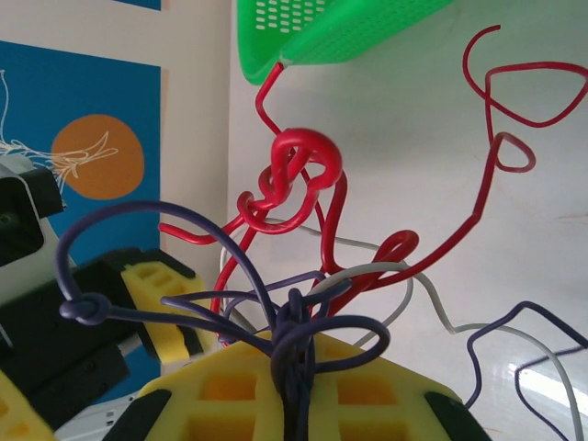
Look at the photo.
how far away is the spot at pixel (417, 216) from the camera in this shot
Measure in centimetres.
27.4 cm.
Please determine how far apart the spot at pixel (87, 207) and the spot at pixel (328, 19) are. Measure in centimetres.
63.7 cm.
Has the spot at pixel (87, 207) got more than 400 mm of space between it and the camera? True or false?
True.
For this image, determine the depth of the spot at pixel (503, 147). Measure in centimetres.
21.1 cm.
